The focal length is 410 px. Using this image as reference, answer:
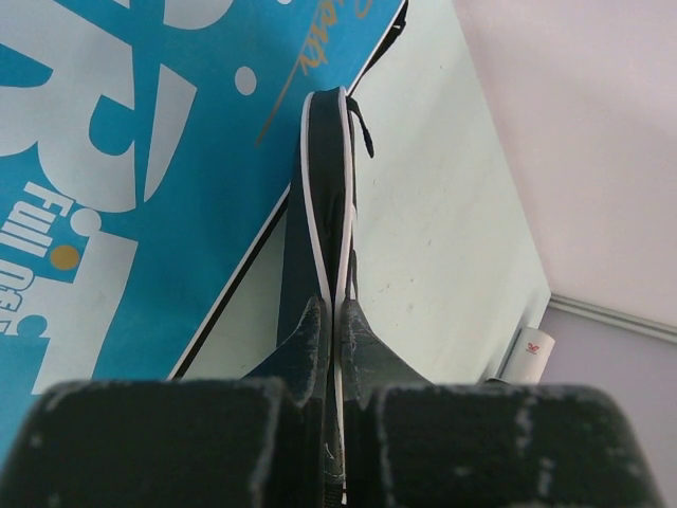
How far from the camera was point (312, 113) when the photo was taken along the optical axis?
0.18m

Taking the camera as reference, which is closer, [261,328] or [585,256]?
[261,328]

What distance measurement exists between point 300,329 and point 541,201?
654 millimetres

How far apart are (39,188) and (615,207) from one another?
0.67 metres

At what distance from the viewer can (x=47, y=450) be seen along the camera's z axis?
31 millimetres

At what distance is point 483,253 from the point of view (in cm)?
61.8

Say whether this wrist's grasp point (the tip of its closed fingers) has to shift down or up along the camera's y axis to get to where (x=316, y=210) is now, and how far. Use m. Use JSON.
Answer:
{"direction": "up", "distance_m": 0.035}

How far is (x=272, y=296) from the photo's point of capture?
0.33 meters

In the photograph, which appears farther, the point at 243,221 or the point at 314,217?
the point at 243,221

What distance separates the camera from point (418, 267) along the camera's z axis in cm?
48.7

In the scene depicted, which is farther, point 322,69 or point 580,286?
point 580,286

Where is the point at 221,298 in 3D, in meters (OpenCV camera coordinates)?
(-0.078, 0.027, 0.267)

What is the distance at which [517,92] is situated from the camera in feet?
1.61

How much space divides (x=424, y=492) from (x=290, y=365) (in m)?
0.06

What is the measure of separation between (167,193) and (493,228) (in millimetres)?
509

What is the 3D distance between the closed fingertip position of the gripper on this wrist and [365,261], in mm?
261

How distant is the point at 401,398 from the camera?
0.03 metres

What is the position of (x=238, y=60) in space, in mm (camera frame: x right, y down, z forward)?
(-59, -112, 235)

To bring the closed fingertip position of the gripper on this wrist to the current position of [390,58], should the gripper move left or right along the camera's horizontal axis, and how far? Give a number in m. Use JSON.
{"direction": "right", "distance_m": 0.045}

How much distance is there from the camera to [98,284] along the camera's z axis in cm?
20.7

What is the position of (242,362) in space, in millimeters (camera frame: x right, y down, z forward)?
(-78, 83, 325)

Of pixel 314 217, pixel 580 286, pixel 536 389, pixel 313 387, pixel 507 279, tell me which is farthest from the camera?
pixel 580 286

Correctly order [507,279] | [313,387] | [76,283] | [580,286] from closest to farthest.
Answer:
[313,387], [76,283], [507,279], [580,286]

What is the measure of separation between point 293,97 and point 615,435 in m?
0.27

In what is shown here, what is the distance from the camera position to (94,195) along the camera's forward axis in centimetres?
19.7

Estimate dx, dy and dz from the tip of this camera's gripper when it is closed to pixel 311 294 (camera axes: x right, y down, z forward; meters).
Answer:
(-0.009, -0.004, -0.004)
